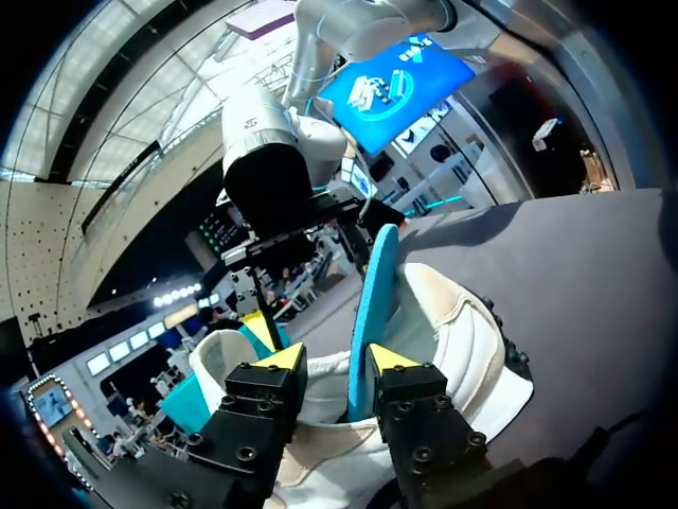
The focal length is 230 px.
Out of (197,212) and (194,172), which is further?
(197,212)

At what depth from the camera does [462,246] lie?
0.367m

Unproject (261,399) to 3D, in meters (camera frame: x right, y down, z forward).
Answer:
(-0.028, 0.052, 0.069)

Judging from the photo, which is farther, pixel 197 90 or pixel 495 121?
pixel 197 90

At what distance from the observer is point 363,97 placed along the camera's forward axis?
1.250m

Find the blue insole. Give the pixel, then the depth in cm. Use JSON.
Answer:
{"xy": [376, 285], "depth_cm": 12.2}

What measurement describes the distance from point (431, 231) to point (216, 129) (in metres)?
5.875

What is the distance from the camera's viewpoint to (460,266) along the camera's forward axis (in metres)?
0.321

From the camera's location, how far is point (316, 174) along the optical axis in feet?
1.141

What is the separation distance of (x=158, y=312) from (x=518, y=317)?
21.978ft

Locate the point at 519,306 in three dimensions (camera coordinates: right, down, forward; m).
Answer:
(0.176, 0.045, 0.159)

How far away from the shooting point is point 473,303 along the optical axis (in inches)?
4.07

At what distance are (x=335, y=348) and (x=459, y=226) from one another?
15.03 inches

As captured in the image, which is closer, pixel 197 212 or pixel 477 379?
pixel 477 379

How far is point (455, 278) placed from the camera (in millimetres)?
305

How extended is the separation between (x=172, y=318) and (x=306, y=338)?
601.1cm

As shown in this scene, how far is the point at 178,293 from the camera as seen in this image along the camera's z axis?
4.851m

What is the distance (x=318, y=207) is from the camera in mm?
194
